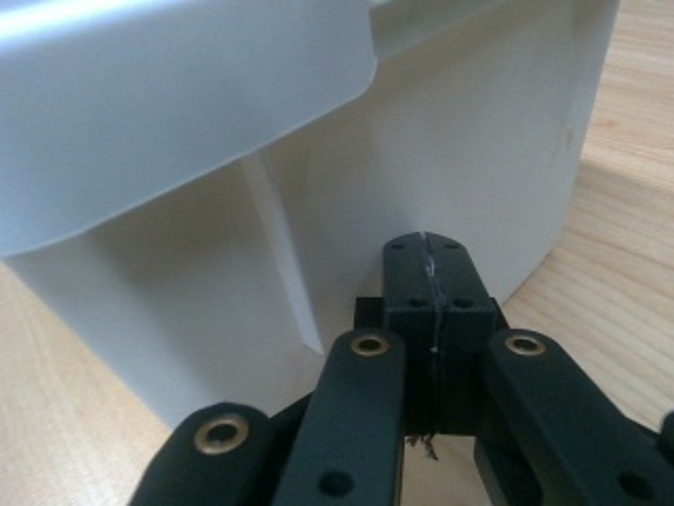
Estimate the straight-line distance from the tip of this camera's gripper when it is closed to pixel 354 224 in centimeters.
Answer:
3.1

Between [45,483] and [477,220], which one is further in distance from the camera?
[45,483]

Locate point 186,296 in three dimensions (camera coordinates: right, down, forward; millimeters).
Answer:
(-23, 7, 73)

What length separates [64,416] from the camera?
0.573 ft

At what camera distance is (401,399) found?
2.36 inches

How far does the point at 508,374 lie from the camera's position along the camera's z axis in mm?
63

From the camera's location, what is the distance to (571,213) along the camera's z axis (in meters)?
0.207

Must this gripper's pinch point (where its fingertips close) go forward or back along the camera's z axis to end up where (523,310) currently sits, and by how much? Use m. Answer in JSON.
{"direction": "forward", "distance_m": 0.061}

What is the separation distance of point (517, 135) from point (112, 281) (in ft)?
0.344

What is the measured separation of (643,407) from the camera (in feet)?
0.450

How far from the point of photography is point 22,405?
0.182 metres

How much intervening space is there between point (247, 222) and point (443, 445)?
0.308ft

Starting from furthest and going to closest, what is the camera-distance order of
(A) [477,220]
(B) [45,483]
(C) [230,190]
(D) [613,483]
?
1. (B) [45,483]
2. (A) [477,220]
3. (C) [230,190]
4. (D) [613,483]

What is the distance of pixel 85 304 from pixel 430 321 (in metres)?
0.052

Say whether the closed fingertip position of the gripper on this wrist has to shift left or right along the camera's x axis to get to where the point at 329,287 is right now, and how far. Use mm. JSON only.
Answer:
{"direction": "left", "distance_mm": 19}

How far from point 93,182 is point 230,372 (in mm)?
47

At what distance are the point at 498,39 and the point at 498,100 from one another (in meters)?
0.014

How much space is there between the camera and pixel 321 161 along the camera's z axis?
7.5cm

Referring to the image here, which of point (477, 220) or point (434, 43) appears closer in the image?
point (434, 43)

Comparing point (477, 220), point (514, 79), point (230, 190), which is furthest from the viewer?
point (477, 220)

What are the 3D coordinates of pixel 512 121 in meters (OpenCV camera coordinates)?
(0.045, -0.034, 0.115)

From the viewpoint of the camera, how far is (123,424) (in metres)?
0.168

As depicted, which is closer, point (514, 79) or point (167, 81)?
point (167, 81)

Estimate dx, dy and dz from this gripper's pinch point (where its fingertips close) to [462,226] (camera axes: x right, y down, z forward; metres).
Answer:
(0.016, -0.014, 0.011)

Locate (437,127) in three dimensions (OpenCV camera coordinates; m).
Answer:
(0.020, -0.025, 0.090)

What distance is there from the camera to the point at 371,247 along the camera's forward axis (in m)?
0.093
